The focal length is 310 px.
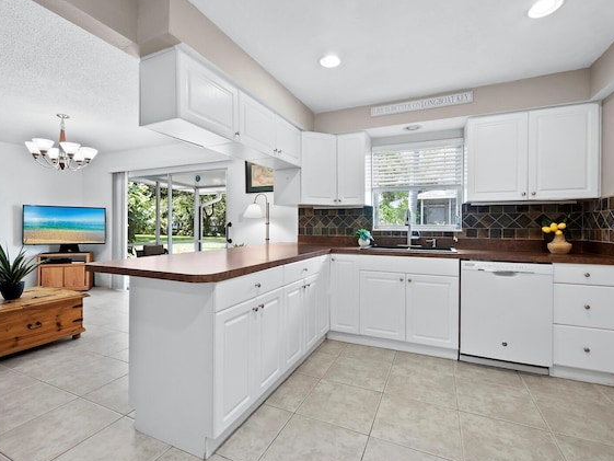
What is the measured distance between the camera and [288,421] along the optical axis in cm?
179

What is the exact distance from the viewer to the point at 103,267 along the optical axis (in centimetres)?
158

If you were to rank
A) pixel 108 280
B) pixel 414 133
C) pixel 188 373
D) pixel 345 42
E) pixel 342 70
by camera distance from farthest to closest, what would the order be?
pixel 108 280 → pixel 414 133 → pixel 342 70 → pixel 345 42 → pixel 188 373

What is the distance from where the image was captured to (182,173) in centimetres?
526

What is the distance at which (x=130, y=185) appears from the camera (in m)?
5.79

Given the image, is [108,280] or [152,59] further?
[108,280]

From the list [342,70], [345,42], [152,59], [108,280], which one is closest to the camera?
[152,59]

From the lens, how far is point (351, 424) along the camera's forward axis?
177 cm

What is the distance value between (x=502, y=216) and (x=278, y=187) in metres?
2.30

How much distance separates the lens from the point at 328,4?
5.88 ft

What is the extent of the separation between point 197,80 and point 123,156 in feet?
14.7

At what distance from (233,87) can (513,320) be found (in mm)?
2774

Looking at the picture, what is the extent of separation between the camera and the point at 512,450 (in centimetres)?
158

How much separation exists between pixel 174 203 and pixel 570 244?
17.9ft

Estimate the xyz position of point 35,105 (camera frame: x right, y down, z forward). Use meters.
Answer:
(-2.99, -1.37, 3.32)

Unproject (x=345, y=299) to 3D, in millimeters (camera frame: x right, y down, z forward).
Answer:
(365, 660, 2947)

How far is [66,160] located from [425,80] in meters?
4.26

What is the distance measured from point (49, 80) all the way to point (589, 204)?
16.2 ft

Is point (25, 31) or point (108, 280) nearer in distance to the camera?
point (25, 31)

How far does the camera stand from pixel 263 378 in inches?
74.2

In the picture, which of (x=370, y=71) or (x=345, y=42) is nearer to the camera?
(x=345, y=42)

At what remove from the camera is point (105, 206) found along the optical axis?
566 cm

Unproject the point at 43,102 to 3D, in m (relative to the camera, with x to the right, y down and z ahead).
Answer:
(-2.83, -1.37, 3.23)
